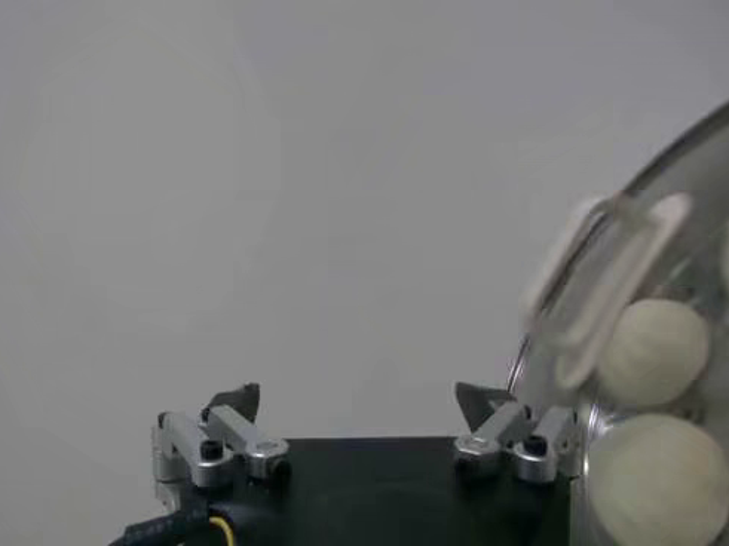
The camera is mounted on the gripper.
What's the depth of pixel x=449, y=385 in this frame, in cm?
56.6cm

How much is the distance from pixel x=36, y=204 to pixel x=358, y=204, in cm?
36.9cm

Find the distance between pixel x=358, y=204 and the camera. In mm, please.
558mm

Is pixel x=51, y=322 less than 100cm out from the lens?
yes

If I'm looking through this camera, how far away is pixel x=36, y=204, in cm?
53.2cm

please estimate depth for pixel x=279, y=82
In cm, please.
55.5cm

